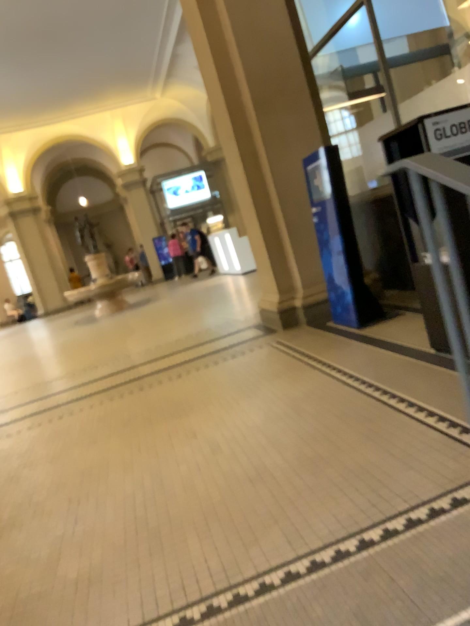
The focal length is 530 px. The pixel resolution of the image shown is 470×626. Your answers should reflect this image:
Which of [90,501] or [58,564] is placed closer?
[58,564]

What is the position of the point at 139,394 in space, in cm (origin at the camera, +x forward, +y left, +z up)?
(419, 76, -66)

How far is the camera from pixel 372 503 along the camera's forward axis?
5.70ft

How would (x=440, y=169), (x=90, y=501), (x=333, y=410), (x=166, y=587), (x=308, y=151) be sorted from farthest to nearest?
1. (x=308, y=151)
2. (x=333, y=410)
3. (x=90, y=501)
4. (x=166, y=587)
5. (x=440, y=169)

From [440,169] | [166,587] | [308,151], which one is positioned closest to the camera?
[440,169]

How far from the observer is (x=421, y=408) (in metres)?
2.37

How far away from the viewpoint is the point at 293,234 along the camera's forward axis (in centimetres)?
470

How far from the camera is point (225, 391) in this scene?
3.50 metres

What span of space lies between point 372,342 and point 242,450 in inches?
59.9

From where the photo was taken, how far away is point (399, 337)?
358 cm

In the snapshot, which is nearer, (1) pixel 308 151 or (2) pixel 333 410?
(2) pixel 333 410

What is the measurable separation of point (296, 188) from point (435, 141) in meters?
2.07

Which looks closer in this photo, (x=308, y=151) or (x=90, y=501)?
(x=90, y=501)

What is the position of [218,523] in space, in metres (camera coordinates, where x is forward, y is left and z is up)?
(1.89, 0.06, -0.76)

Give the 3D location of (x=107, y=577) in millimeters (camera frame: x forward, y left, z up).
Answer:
(1773, 430, -894)

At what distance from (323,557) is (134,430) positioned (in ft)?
6.28

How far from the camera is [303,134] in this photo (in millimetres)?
4461

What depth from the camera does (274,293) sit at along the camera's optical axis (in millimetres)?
4980

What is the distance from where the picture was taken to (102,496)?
2414 mm

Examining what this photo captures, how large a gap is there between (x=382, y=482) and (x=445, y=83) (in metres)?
3.15

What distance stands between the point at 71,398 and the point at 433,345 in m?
3.10

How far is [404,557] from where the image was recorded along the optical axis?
57.0 inches

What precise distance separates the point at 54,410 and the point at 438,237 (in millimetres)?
4142
